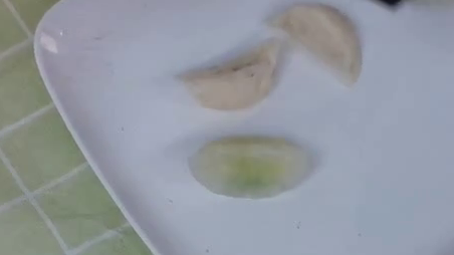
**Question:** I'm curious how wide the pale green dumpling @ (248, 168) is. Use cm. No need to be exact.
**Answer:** 3cm

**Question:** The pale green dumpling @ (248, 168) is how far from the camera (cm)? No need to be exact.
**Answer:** 46cm

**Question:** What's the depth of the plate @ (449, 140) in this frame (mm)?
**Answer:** 492mm

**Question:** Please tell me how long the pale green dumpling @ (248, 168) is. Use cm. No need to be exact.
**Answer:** 6cm

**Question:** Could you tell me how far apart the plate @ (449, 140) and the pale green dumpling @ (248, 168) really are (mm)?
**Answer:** 115mm

